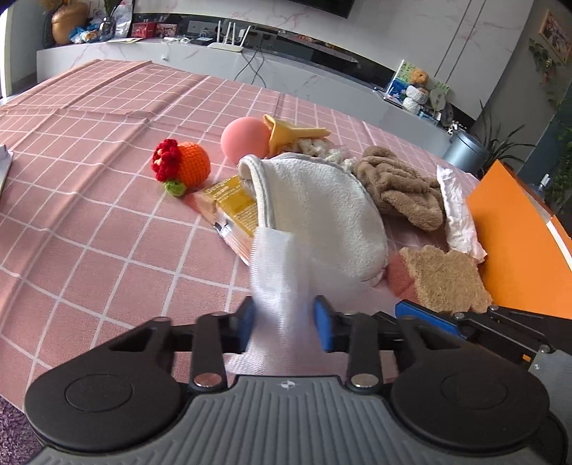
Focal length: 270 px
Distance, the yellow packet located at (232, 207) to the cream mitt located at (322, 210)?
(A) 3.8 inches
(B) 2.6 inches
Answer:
(B) 2.6 inches
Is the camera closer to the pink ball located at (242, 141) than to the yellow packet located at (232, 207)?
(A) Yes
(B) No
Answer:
(B) No
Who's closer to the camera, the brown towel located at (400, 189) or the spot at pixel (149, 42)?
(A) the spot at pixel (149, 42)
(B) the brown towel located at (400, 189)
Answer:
(B) the brown towel located at (400, 189)
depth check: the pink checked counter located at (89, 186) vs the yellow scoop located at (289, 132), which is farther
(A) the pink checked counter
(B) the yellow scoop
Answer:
(B) the yellow scoop
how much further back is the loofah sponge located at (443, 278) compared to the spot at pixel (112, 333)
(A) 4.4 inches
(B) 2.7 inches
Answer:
(B) 2.7 inches
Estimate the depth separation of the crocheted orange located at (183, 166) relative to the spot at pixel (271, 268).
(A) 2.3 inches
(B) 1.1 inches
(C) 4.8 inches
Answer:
(A) 2.3 inches
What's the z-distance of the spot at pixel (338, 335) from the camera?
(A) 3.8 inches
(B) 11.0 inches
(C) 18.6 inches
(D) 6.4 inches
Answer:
(A) 3.8 inches
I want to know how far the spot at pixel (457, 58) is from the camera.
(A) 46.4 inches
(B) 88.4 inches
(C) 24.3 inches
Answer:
(A) 46.4 inches
